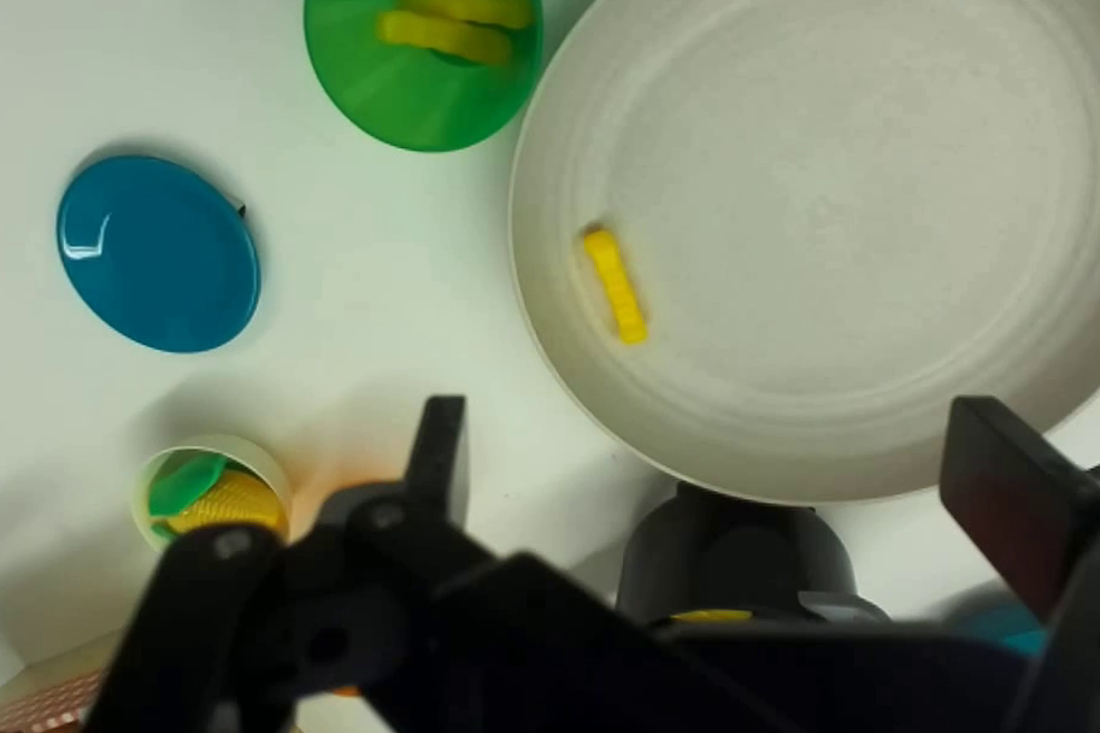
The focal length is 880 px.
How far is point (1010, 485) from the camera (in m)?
0.14
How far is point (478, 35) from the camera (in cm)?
29.0
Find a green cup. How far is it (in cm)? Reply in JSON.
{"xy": [427, 100], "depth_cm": 29.9}
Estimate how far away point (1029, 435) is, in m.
0.14
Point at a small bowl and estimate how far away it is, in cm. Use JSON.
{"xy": [218, 444], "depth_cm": 42.4}
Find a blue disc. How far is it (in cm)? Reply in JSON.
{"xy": [154, 241], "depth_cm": 40.2}
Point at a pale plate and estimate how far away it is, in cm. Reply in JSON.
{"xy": [866, 112], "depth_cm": 34.1}
